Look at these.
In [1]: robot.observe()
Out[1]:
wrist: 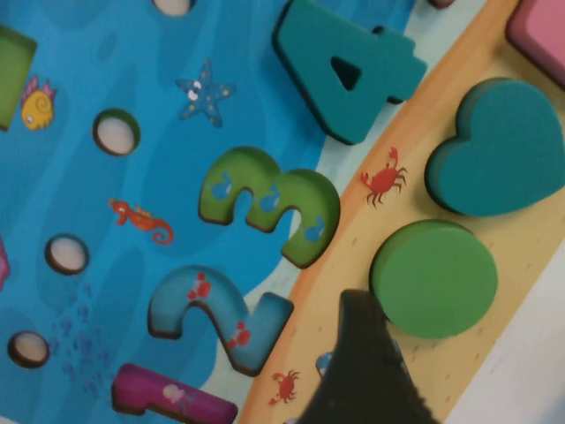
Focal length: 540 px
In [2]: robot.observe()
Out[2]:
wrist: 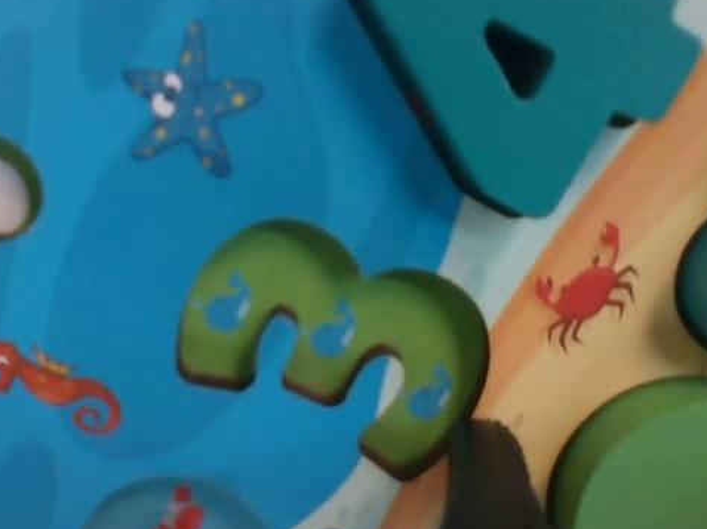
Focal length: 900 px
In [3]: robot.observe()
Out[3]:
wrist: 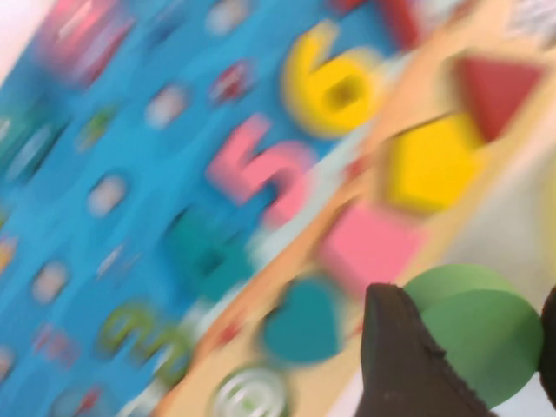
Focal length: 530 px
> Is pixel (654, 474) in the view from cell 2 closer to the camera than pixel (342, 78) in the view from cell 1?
Yes
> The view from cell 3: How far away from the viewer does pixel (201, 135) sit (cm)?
21 centimetres
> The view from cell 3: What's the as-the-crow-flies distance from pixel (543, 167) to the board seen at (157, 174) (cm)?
16 centimetres
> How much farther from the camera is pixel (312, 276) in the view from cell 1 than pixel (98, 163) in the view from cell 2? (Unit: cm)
5 centimetres
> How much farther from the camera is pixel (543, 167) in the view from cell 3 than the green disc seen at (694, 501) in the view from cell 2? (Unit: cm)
10 centimetres
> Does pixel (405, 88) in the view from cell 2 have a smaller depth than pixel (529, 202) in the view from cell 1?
Yes
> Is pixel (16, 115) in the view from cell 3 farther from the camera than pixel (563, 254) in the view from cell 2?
Yes
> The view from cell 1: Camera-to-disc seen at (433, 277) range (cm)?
16 centimetres
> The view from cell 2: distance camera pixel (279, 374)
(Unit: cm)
12 centimetres
